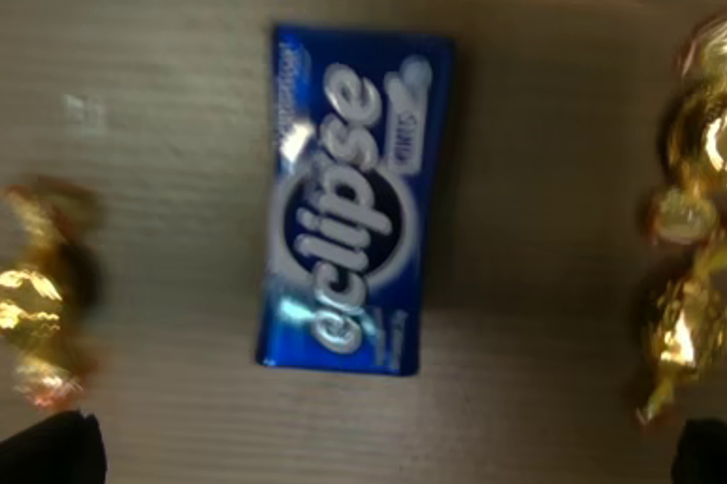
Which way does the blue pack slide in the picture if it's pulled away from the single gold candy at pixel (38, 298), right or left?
Right
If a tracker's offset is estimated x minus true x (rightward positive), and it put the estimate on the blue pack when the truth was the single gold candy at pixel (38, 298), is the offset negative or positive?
Positive
